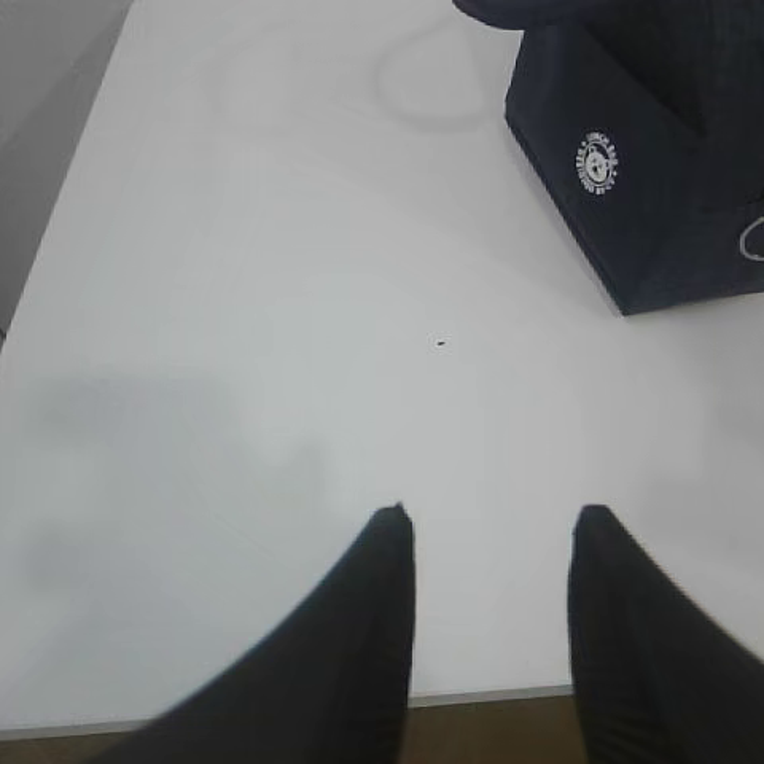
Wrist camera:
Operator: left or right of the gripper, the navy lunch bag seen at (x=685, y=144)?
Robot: Right, that's it.
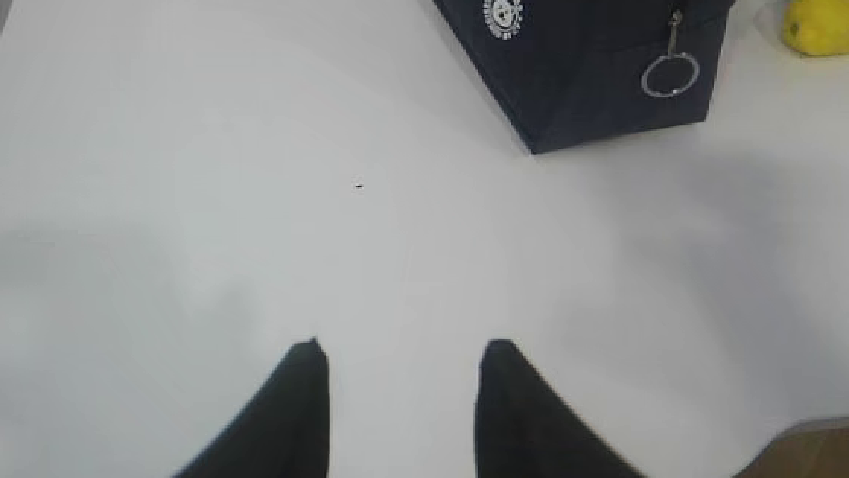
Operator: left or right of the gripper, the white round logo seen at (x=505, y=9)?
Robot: Right, that's it.
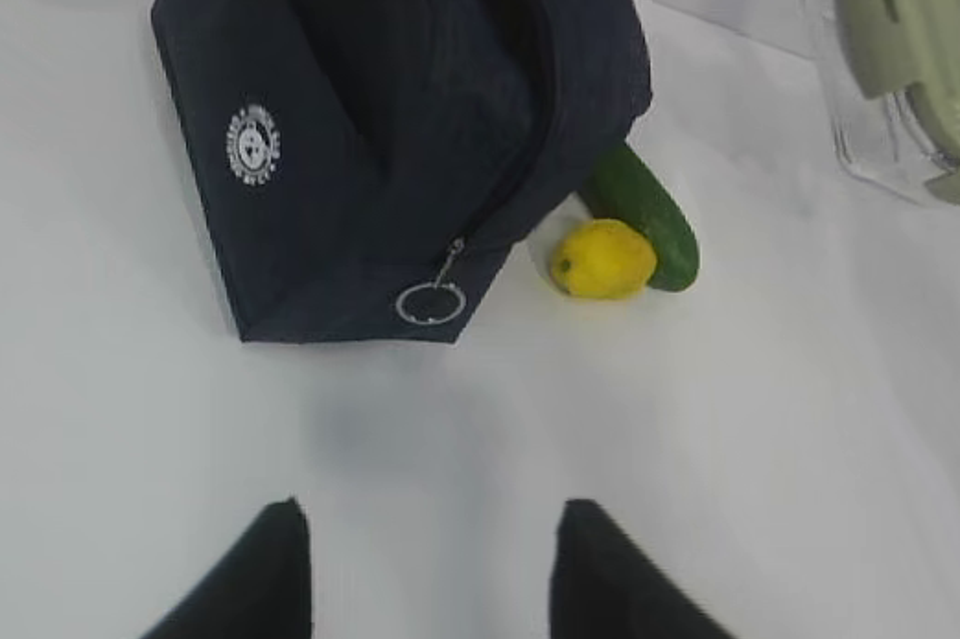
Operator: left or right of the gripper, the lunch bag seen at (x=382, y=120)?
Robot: Left, that's it.
